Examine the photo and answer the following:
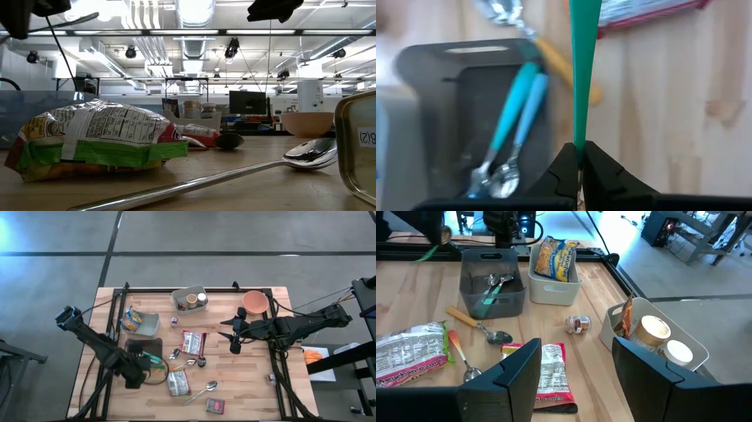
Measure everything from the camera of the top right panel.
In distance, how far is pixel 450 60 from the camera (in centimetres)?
26.5

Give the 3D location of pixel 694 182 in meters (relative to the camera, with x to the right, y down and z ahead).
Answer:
(0.147, 0.087, 0.246)

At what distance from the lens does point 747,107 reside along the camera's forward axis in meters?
0.24

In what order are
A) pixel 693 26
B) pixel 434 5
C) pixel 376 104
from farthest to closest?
1. pixel 434 5
2. pixel 693 26
3. pixel 376 104

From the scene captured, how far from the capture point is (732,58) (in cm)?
23.5

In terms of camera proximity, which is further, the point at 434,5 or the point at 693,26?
the point at 434,5

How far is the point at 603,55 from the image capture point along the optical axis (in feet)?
0.81

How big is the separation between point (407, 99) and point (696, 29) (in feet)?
1.11

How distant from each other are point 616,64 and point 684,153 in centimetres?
12.4

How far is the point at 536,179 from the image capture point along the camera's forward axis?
260 millimetres

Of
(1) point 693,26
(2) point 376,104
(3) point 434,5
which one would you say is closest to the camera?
(2) point 376,104

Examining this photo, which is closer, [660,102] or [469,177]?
[660,102]

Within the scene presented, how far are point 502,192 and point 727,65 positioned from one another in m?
0.28

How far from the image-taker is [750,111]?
23.6cm

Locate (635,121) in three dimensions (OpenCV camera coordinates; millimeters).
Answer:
(80, 18, 248)

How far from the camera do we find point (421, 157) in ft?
0.84

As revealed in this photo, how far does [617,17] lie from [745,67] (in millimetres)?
148

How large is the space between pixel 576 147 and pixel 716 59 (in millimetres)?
219

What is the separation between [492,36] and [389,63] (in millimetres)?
143

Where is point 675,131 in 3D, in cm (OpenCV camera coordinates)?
(12.3, 2.9, 24.5)

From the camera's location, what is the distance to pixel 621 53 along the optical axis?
0.803 ft

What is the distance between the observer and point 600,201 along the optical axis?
6.5 centimetres

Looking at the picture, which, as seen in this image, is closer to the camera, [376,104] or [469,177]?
[376,104]
